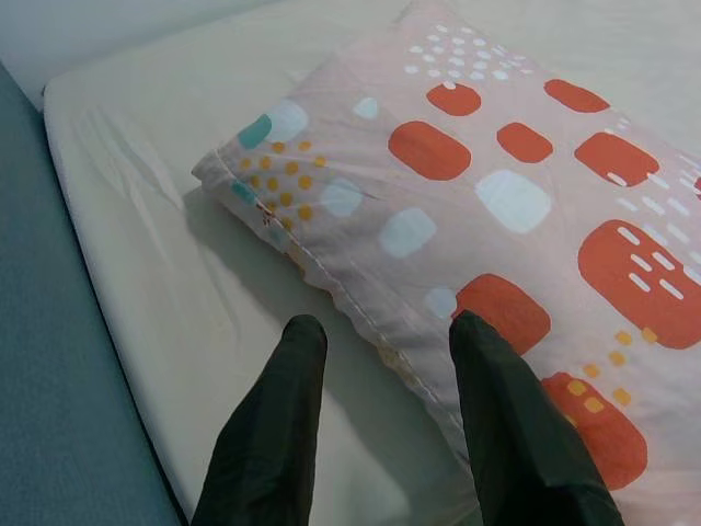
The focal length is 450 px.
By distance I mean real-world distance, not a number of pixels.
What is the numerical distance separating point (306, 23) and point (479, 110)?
56.4cm

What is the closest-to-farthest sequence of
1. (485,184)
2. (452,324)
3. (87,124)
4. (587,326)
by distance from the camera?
(452,324) → (587,326) → (485,184) → (87,124)

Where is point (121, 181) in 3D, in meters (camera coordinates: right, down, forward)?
(-0.313, -0.106, 0.587)

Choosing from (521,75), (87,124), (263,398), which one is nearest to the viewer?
(263,398)

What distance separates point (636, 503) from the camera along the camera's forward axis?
25.1 centimetres

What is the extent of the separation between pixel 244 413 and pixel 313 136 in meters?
0.366

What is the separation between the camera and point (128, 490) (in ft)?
1.091

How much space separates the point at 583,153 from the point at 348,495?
33.7 cm

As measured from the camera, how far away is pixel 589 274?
0.978ft

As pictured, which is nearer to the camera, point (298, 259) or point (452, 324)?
point (452, 324)

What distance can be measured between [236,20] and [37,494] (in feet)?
2.756

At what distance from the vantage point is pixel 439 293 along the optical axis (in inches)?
12.60

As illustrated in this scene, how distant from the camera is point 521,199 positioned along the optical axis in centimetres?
33.1

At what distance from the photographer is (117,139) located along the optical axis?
25.03 inches

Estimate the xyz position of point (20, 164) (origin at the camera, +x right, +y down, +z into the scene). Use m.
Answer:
(-0.377, -0.108, 0.494)

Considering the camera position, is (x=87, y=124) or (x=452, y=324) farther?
(x=87, y=124)

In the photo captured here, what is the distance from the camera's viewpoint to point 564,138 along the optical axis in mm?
363

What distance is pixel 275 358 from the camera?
0.288ft

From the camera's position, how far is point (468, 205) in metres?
0.335

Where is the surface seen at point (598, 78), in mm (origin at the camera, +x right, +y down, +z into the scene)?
(370, -279, 676)

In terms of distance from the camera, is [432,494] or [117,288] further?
[117,288]

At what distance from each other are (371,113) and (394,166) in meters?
0.066

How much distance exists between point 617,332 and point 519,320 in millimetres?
59
